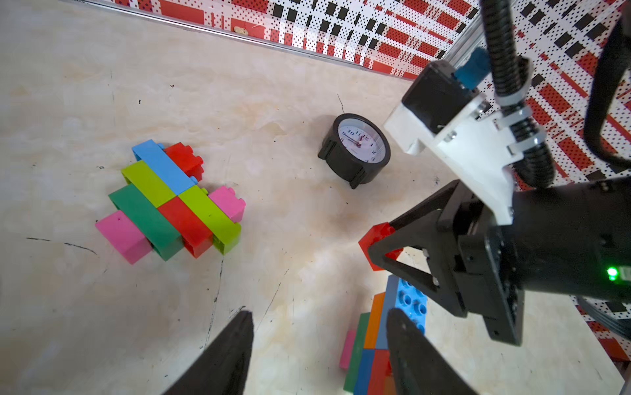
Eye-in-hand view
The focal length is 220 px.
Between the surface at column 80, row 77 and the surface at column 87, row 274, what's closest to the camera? The surface at column 87, row 274.
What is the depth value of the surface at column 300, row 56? 46.6 centimetres.
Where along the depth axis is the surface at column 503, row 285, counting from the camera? 11.5 centimetres.
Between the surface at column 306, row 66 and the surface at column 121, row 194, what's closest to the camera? The surface at column 121, row 194.
